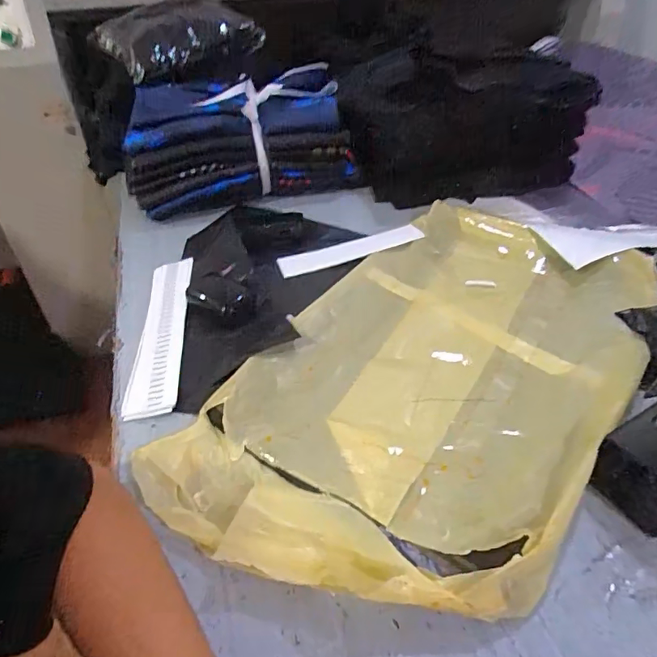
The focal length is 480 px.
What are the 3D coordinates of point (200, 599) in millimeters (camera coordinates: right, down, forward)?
(-85, 180, 327)

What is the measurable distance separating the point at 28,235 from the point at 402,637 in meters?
1.373

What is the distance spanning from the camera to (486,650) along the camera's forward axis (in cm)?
30.7

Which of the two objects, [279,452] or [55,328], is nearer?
[279,452]

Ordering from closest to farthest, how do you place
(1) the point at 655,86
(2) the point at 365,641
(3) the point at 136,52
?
(2) the point at 365,641
(3) the point at 136,52
(1) the point at 655,86

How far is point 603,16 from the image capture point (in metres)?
1.163

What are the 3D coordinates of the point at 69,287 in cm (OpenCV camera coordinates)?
(-74.0, -11.8, 135.6)

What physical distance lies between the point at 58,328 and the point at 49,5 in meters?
0.866

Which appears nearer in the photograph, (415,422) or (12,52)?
(415,422)

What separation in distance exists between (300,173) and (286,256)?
178 millimetres

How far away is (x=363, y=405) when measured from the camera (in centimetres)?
44.4

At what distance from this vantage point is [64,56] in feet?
3.323

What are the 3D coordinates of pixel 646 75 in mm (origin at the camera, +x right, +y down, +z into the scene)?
(668, -533, 1000)

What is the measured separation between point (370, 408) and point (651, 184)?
25.92 inches

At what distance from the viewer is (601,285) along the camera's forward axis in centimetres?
55.7

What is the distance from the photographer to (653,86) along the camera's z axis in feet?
3.227

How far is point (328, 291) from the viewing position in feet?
1.841

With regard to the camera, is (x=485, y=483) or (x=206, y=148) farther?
(x=206, y=148)

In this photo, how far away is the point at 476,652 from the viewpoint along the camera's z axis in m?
0.307

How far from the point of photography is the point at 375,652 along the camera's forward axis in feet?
1.007

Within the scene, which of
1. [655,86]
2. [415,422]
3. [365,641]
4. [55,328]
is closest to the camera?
[365,641]

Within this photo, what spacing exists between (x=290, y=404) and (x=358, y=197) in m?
0.431

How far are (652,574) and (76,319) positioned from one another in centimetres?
147.0
